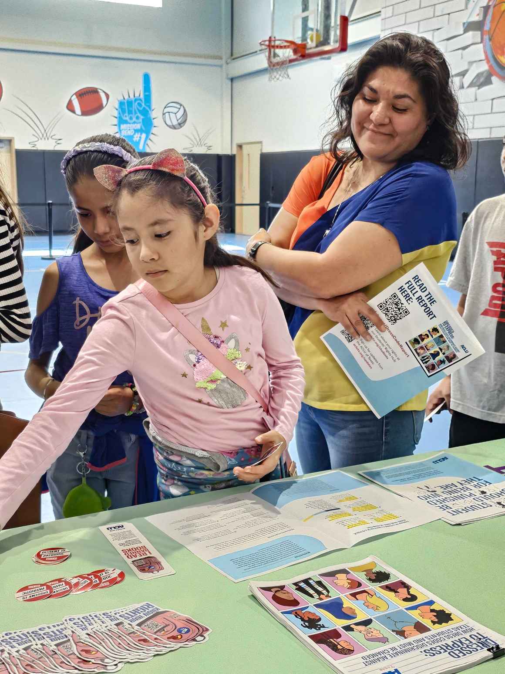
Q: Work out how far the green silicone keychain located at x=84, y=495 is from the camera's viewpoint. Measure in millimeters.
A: approximately 1779 mm
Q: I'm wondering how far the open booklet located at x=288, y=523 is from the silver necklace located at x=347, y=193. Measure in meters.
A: approximately 0.677 m
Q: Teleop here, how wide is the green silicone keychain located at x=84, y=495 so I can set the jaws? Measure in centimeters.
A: approximately 7.2 cm
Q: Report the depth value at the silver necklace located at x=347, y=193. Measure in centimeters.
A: approximately 190.0 cm
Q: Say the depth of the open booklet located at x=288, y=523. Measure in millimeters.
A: approximately 1526 mm
